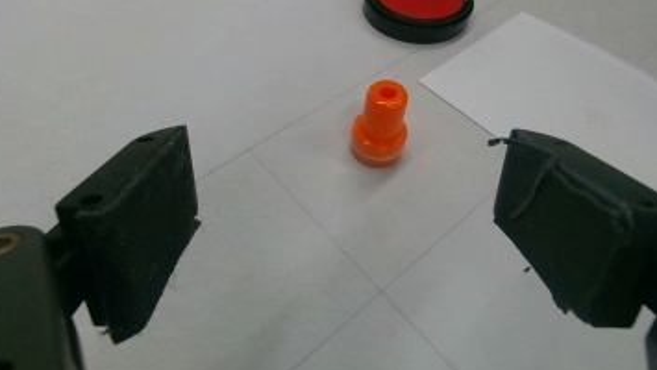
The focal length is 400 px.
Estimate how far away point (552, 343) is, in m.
0.149
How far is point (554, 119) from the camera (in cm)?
21.1
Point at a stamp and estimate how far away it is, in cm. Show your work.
Position in the image: (382, 123)
Edge pixels: (354, 123), (404, 123)
Span in the image = 404 - 354 = 50 px
Real span: about 2.3 cm
Depth = focal length * real span / span in the image = 400 * 2.3 / 50 = 18.4 cm
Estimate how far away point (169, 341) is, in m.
0.145
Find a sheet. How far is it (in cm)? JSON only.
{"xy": [578, 87], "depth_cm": 22.5}
